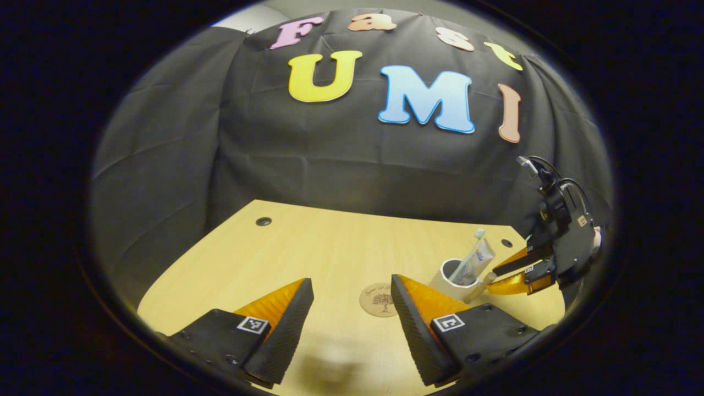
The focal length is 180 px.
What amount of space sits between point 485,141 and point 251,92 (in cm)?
124.4

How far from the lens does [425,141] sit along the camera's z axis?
67.6cm

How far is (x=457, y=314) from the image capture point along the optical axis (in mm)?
61

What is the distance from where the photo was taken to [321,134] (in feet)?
2.410

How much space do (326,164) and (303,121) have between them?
0.261m

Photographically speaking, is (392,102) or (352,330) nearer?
(352,330)

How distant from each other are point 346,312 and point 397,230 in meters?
0.364

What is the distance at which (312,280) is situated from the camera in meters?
0.340

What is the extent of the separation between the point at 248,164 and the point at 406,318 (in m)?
0.993

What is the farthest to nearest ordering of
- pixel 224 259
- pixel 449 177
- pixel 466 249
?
pixel 449 177 > pixel 466 249 > pixel 224 259

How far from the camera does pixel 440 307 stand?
79 mm

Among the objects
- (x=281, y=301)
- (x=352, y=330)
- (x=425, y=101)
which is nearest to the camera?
(x=281, y=301)

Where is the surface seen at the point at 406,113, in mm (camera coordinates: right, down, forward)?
(236, -434, 648)

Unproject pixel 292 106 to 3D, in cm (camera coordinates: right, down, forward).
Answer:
(-28.9, -51.2, 68.8)

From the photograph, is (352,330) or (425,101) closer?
(352,330)

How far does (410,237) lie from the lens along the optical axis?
0.528m

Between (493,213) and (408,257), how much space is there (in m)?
0.706

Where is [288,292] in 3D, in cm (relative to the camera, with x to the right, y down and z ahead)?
(-4.8, 7.8, 10.7)

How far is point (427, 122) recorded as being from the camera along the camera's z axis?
644 millimetres

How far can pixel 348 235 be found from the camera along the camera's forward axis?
52.5 cm

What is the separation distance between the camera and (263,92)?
65.7 centimetres

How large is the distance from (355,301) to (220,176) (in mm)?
1073

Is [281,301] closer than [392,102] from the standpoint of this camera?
Yes
